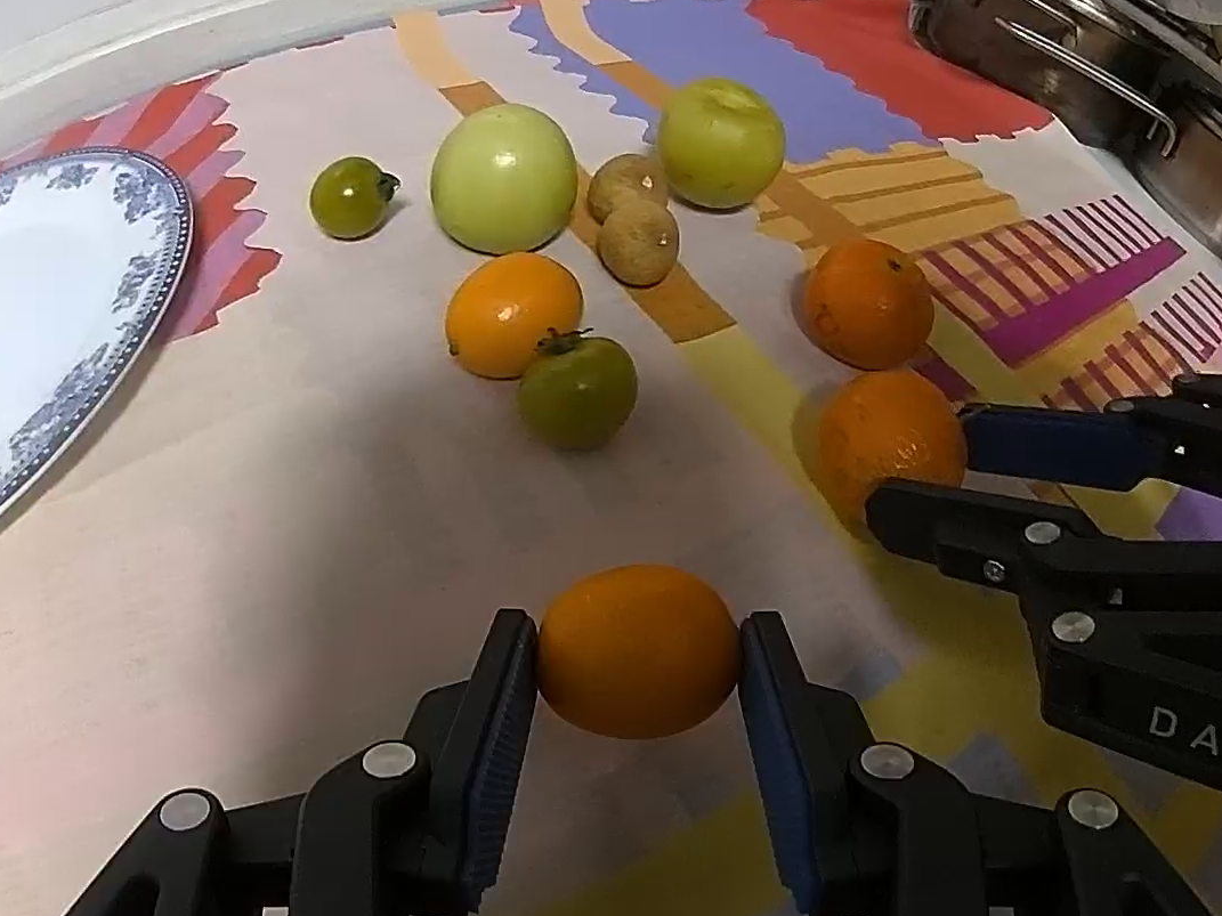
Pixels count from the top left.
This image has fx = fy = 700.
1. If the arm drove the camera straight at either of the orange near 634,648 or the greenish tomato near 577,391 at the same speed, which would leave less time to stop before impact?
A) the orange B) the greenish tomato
A) the orange
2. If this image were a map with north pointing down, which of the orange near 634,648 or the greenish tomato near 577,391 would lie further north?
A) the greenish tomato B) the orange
B) the orange
